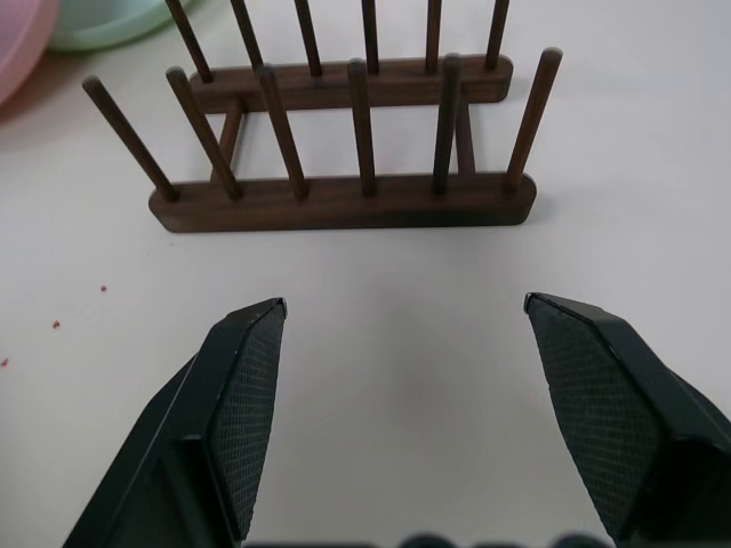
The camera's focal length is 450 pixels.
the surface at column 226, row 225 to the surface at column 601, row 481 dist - 21.6 cm.
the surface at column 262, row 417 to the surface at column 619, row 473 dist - 6.0 cm.
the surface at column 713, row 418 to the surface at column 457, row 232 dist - 18.5 cm.
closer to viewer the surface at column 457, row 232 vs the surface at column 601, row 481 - The surface at column 601, row 481.
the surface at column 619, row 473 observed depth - 6.9 cm.
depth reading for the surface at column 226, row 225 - 24.8 cm.
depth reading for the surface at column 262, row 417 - 8.3 cm.
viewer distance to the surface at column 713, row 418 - 6.1 cm.
